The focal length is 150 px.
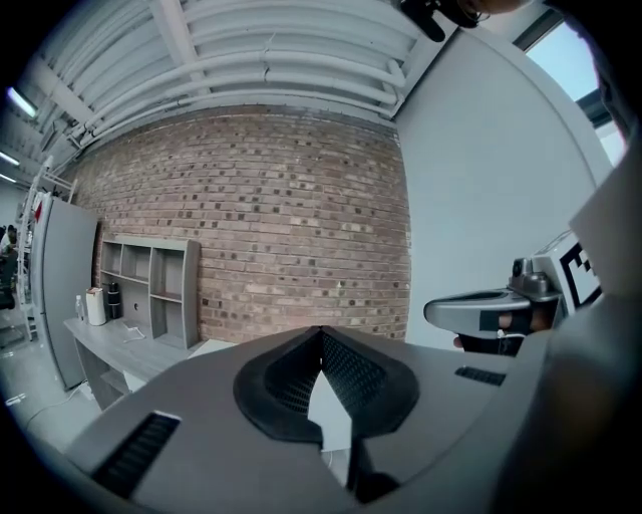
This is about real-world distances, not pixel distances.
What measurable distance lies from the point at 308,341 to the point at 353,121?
1.502m

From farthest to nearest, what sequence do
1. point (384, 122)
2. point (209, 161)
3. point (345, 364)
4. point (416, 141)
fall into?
1. point (384, 122)
2. point (416, 141)
3. point (209, 161)
4. point (345, 364)

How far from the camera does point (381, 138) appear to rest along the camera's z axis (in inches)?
40.46

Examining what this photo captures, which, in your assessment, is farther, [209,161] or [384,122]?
[384,122]

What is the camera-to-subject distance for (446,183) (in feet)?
2.297

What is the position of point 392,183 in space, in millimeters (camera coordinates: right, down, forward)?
(536, -532, 995)

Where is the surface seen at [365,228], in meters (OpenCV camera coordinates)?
(0.288, -0.170, 0.926)

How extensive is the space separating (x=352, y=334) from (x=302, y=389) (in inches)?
1.85

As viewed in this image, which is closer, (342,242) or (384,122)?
(342,242)

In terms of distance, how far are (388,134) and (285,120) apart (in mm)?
871

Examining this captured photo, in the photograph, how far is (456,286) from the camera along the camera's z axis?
632 millimetres

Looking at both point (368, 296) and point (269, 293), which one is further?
point (368, 296)

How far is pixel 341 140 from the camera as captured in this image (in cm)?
96.0

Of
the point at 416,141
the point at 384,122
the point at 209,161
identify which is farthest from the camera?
the point at 384,122

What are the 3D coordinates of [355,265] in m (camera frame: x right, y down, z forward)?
(0.214, 0.061, 0.895)

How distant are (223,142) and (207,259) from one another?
0.828 m

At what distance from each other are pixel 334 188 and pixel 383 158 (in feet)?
1.716

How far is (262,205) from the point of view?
0.832m

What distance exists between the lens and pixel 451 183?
668 millimetres

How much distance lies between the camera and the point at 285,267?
827 mm

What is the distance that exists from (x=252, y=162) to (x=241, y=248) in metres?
0.563

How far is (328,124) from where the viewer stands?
0.958 metres

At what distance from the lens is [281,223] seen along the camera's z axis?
84.2 centimetres
